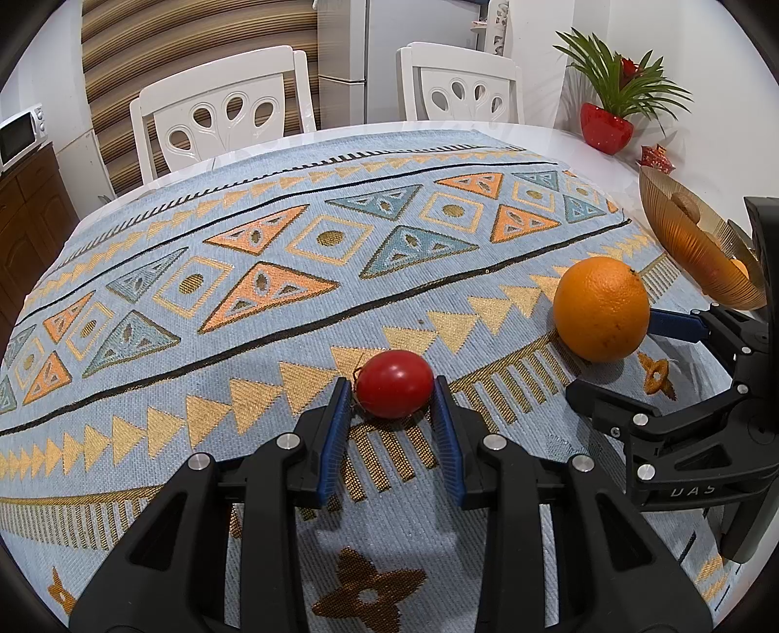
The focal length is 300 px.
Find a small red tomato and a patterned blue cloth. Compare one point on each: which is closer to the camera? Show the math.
Small red tomato: pixel (393, 385), depth: about 10.8 cm
Patterned blue cloth: pixel (209, 313), depth: about 15.4 cm
Compare the depths: 10.8 < 15.4
Closer to the camera: small red tomato
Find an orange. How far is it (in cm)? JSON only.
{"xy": [602, 302], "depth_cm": 11.8}
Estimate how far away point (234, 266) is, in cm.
17.7
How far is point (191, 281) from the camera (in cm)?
16.8
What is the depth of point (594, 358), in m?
0.13
